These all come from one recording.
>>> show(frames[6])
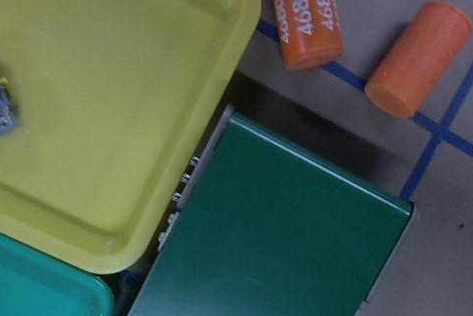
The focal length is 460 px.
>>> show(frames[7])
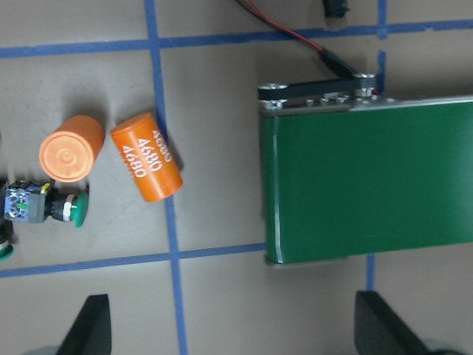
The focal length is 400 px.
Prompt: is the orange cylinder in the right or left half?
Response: left

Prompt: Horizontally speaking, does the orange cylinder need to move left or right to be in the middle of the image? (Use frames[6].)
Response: left

